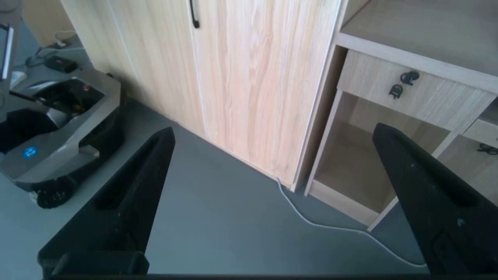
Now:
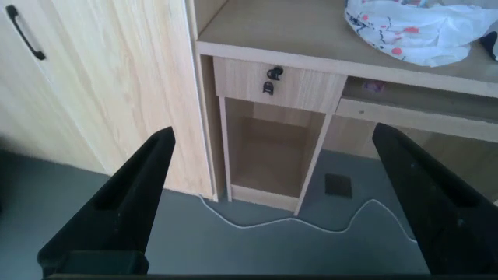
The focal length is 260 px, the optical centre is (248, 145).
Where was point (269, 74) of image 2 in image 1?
[403, 77]
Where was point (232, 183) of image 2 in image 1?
[314, 178]
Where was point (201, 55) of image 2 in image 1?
[337, 46]
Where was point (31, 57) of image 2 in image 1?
[189, 24]
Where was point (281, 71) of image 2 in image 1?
[417, 77]
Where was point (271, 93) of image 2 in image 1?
[396, 97]
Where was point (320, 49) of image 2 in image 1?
[471, 61]
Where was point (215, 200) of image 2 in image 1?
[292, 190]
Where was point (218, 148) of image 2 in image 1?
[313, 141]
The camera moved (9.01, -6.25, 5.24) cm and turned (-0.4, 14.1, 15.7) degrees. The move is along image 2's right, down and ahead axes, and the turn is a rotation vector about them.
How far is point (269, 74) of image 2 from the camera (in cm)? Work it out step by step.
In image 1: (403, 77)
Lens distortion: small
Without the rotation = (403, 77) rotated by (0.4, -14.1, -15.7) degrees = (306, 54)
Parallax in x = 306 − 269 = 37 px
Pixels from centre = 306 − 248 = 58 px
Depth = (focal length × move right − pixels from centre × move ahead) / parallax = (260 × 9.01 − 58 × 5.24) / 37 = (2342.6 − 303.92) / 37 = 2038.68 / 37 = 55.1 cm
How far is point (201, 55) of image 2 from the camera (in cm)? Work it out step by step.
In image 1: (337, 46)
Lens distortion: small
Without the rotation = (337, 46) rotated by (0.4, -14.1, -15.7) degrees = (242, 37)
Parallax in x = 242 − 201 = 41 px
Pixels from centre = 242 − 248 = -6 px
Depth = (focal length × move right − pixels from centre × move ahead) / parallax = (260 × 9.01 − (-6) × 5.24) / 41 = (2342.6 − (-31.44)) / 41 = 2374.04 / 41 = 57.9 cm
